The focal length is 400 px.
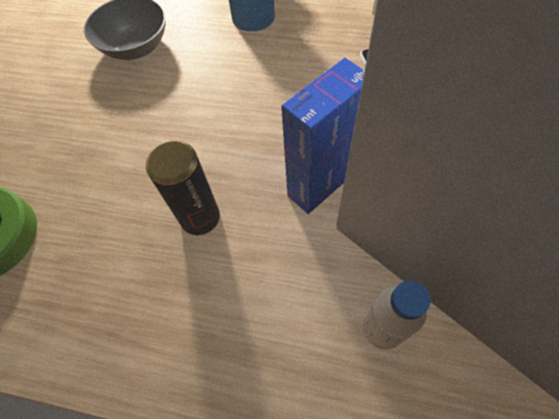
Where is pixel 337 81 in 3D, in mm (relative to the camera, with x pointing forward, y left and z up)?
(379, -56, 123)

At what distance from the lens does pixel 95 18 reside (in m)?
0.652

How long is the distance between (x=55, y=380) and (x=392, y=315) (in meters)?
0.368

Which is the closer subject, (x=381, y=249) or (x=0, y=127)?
(x=381, y=249)

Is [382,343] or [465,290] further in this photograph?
[382,343]

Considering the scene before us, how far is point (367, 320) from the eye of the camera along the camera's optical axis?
41.2 centimetres

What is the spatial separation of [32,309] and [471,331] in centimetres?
50.4

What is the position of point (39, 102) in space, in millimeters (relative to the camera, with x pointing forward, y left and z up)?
(625, 378, 169)

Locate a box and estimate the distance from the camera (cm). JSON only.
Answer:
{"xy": [320, 133], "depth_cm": 37.8}

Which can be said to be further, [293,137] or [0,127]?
[0,127]

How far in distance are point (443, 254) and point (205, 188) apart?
0.824 feet

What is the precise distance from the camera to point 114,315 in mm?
463

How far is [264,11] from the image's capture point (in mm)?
651

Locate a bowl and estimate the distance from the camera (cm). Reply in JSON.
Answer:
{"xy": [126, 28], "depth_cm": 68.3}

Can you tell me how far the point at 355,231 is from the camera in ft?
1.519

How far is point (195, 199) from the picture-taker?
1.405ft

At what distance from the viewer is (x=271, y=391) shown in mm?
418

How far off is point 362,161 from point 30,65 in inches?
24.37

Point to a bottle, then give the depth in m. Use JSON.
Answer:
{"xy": [396, 314], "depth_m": 0.337}

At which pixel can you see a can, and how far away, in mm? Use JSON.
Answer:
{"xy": [183, 186], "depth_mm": 399}

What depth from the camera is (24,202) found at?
0.513m
